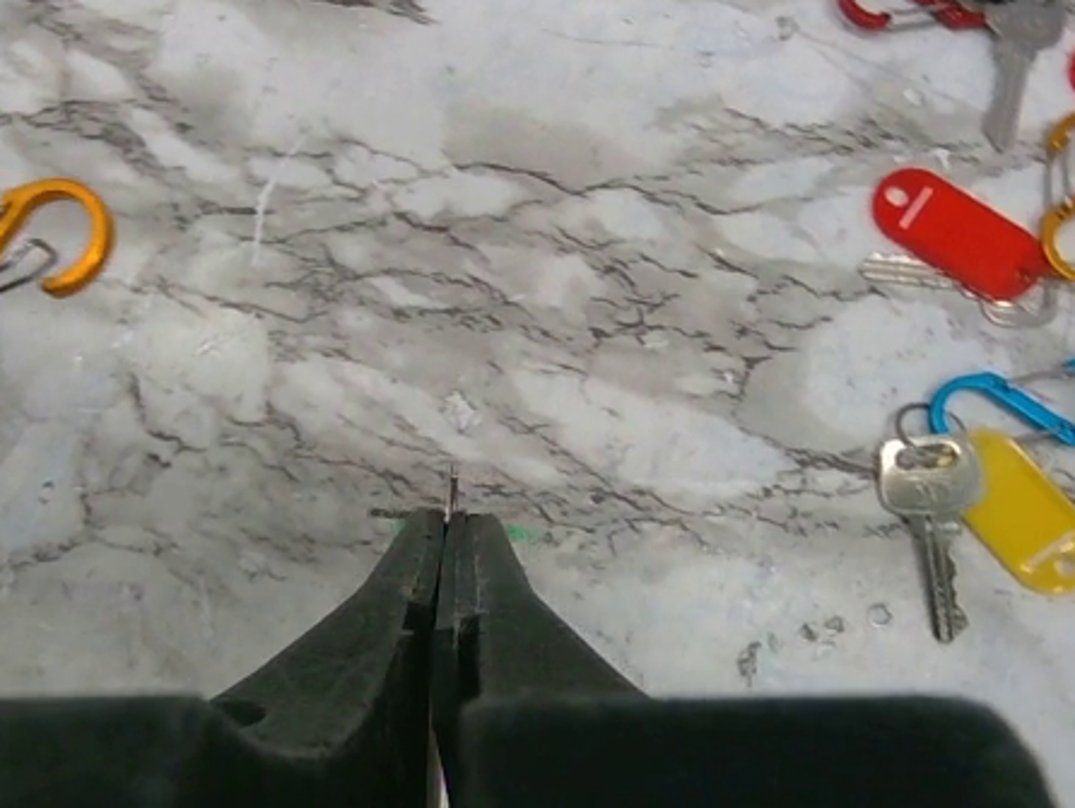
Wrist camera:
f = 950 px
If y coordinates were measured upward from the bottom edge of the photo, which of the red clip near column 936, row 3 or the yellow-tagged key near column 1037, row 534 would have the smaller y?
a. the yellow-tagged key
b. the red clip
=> a
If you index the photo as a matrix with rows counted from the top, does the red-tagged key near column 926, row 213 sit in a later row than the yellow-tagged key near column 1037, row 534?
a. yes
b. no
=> b
